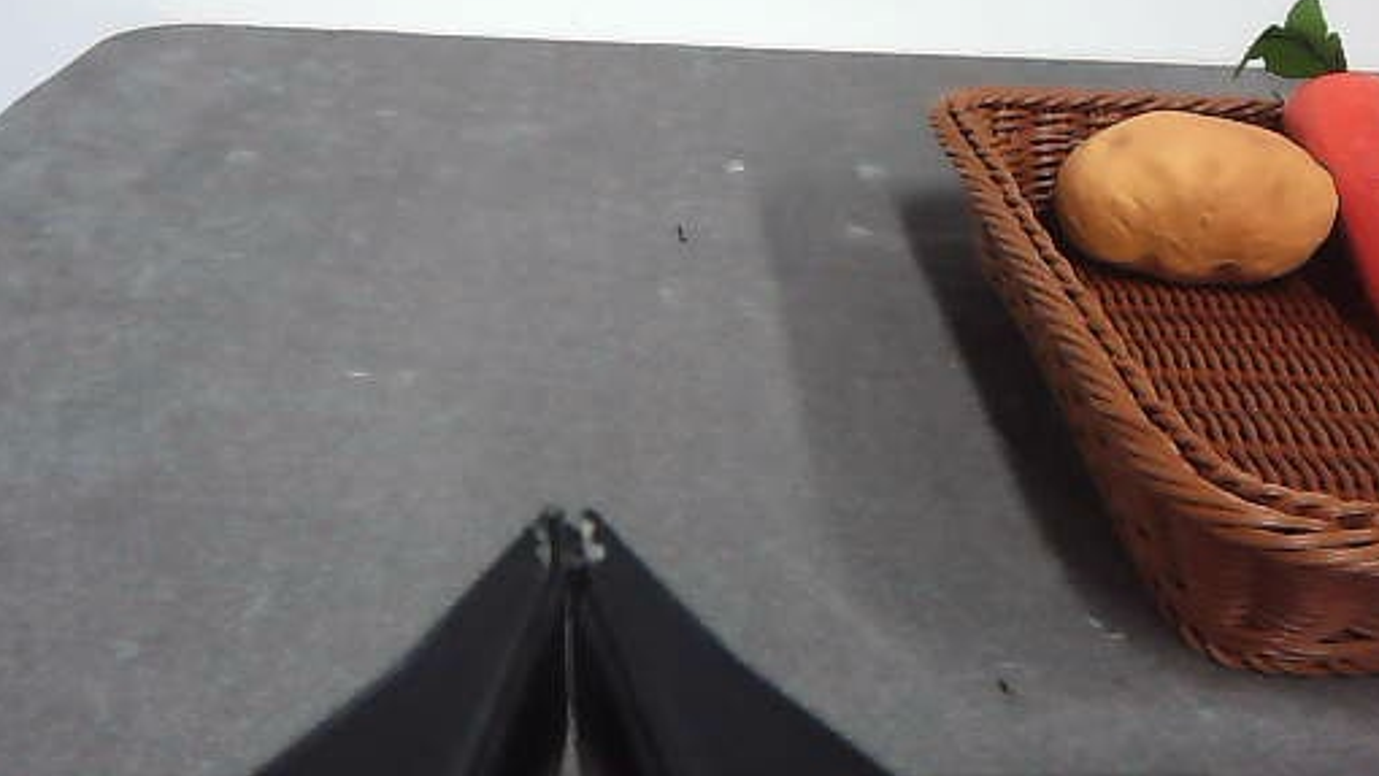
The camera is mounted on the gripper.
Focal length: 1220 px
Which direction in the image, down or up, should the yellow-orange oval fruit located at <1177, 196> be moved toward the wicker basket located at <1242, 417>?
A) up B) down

B) down

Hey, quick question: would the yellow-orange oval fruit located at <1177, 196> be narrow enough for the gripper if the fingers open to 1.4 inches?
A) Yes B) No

B) No

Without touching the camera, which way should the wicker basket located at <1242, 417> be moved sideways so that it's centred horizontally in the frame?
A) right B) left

B) left

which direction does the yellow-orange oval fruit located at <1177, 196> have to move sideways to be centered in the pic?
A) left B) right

A) left

